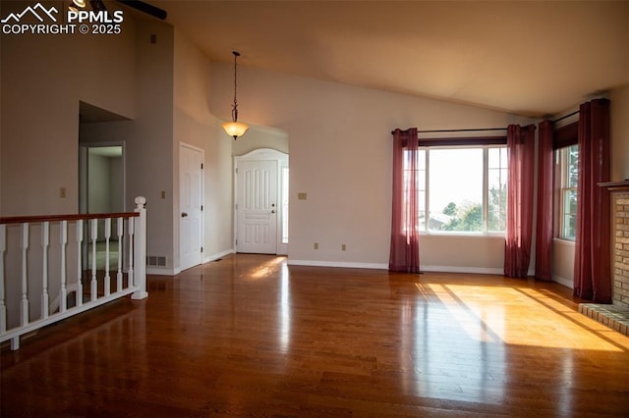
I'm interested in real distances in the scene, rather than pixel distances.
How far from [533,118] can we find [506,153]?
671mm

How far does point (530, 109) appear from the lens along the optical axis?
4.63 meters

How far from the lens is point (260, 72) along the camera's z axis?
18.9ft

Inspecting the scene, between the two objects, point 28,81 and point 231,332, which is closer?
point 231,332

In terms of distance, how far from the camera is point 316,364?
2.25m

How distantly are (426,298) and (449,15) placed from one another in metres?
2.99

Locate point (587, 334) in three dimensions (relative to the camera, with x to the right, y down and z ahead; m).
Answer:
(2.41, 1.11, 2.80)

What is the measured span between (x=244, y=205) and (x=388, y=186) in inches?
128

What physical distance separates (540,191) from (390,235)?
2.29 metres

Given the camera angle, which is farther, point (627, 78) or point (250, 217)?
point (250, 217)

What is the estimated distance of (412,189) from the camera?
5.16m

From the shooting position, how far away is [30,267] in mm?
3535

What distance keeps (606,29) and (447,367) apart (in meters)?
3.12

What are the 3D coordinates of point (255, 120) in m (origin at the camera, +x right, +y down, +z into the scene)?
(-1.09, -1.63, 5.84)

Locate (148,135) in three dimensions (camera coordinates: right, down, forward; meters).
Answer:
(-2.61, -1.15, 5.01)

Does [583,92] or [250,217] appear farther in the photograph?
[250,217]

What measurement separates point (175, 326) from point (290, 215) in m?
3.11

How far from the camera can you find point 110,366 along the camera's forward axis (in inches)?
87.0

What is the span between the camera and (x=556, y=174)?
468 cm

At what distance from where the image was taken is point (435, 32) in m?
3.28

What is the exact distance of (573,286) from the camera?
4.12m

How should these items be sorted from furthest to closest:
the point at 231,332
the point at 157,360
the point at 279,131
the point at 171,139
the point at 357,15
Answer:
the point at 279,131 → the point at 171,139 → the point at 357,15 → the point at 231,332 → the point at 157,360

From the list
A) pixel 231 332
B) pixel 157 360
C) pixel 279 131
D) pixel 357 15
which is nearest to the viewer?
pixel 157 360
